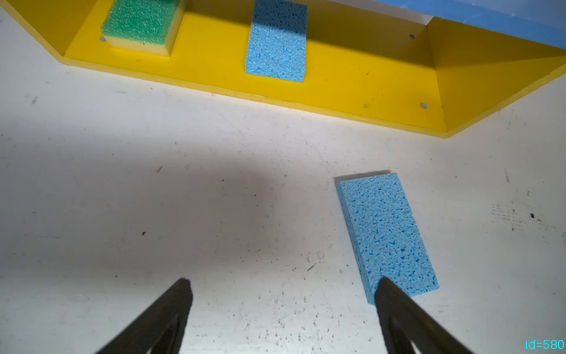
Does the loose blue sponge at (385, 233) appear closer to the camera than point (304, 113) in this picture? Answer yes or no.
yes
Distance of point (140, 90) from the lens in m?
0.241
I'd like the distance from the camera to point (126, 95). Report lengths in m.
0.236
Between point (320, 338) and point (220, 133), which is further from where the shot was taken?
point (220, 133)
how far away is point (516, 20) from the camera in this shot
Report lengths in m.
0.139
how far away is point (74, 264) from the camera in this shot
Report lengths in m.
0.179
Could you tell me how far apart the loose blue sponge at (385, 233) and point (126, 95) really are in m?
0.332
